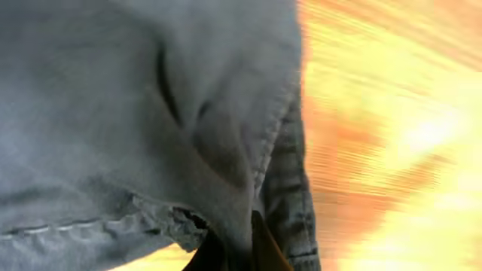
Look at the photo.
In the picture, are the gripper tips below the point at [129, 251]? no
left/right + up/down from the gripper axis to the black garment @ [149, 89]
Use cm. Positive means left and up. (+6.5, +2.6)
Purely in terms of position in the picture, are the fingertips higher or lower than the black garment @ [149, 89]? lower
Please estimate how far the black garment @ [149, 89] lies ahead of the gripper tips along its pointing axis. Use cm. 9.9
